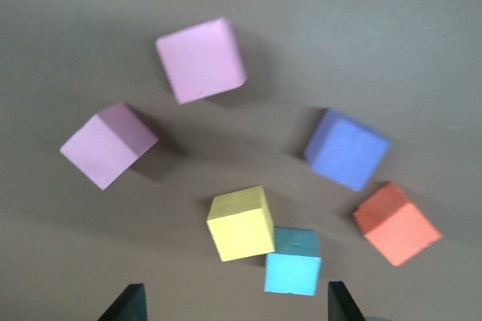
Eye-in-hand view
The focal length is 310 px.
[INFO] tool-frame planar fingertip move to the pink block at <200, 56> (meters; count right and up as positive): [-0.040, +0.152]
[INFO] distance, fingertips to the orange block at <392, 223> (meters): 0.235
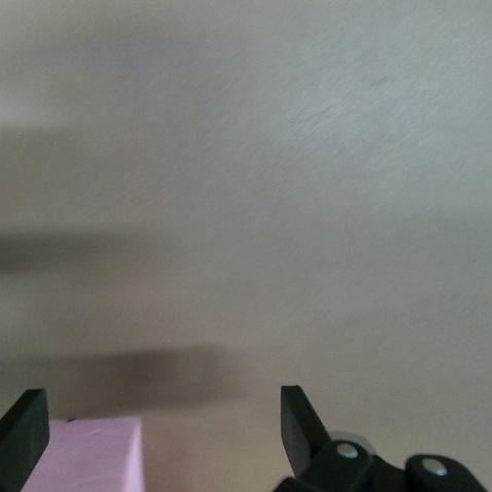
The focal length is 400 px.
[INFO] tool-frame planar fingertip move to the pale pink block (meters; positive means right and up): [-0.037, -0.042]
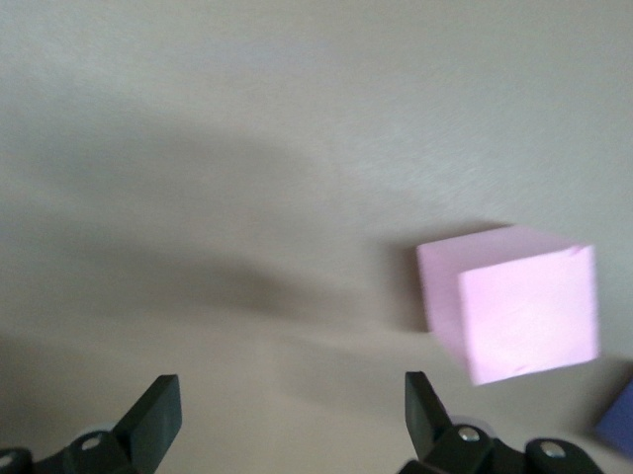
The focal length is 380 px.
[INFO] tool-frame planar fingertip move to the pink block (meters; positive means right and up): [+0.102, +0.028]
